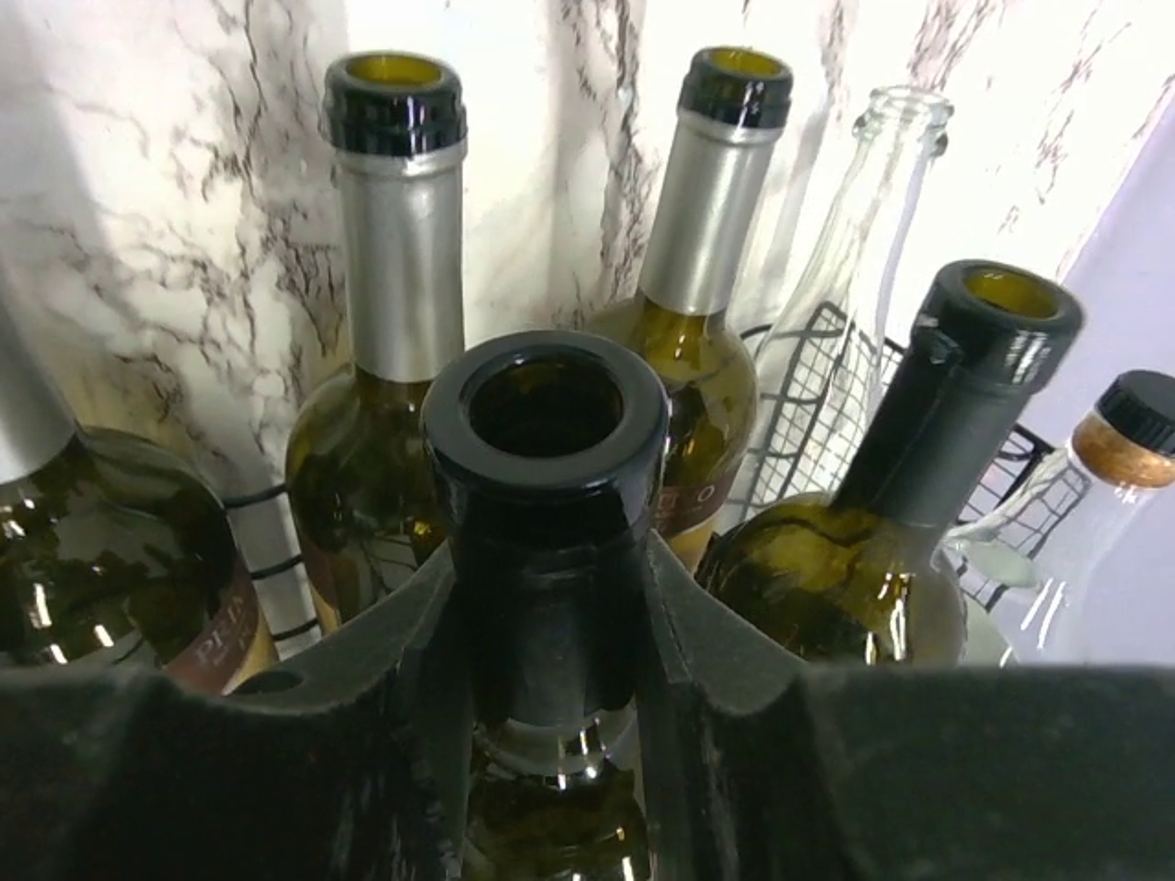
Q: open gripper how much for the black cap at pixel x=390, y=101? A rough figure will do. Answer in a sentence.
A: Side to side, the width of the black cap at pixel x=390, y=101 is about 0.03 m.
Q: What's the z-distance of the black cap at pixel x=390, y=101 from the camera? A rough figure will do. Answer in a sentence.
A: The black cap at pixel x=390, y=101 lies at roughly 0.13 m from the camera.
